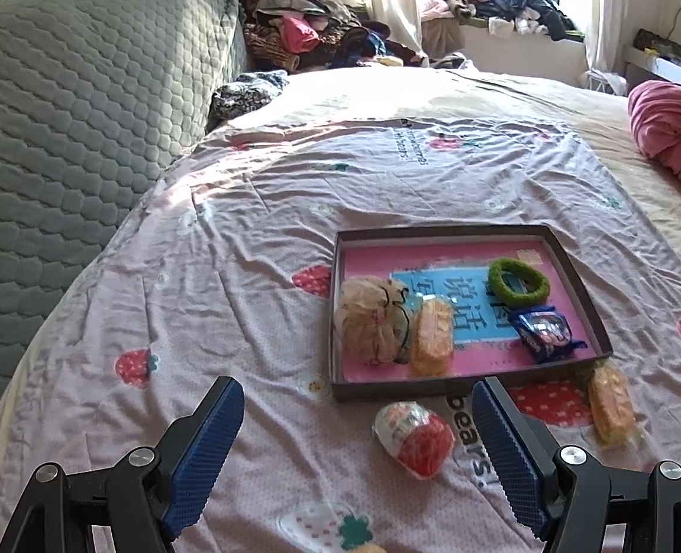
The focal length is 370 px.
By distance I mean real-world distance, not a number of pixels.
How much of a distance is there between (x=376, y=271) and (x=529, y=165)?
43.0 cm

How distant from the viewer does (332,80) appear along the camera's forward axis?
51.50 inches

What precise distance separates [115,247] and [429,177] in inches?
22.46

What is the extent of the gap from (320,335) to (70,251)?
510mm

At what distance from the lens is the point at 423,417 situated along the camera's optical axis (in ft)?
0.923

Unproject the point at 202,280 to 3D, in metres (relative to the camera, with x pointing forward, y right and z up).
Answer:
(0.491, -0.194, -0.005)

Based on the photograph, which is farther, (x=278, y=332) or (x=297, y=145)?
(x=297, y=145)

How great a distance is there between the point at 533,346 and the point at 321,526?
275mm

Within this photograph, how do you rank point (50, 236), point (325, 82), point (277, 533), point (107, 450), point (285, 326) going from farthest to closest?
point (325, 82), point (50, 236), point (285, 326), point (107, 450), point (277, 533)

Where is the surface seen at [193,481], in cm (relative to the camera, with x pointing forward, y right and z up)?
(7.4, -3.7, -5.0)

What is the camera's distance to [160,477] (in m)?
0.068

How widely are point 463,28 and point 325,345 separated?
271.4 cm

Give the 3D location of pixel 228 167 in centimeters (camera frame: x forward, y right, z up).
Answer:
(72.1, -23.7, 22.8)

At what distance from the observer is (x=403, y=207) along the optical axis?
1.839 ft

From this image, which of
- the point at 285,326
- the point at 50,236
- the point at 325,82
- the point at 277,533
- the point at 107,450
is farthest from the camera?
the point at 325,82

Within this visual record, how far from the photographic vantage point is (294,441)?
12.35 inches

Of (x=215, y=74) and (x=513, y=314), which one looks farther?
(x=215, y=74)

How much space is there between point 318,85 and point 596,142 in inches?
39.69

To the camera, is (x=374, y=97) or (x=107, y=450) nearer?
(x=107, y=450)

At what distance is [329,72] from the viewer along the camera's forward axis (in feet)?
4.712

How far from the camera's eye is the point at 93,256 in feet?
1.970

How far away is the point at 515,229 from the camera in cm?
47.8

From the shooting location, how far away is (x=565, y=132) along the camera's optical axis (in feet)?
2.615
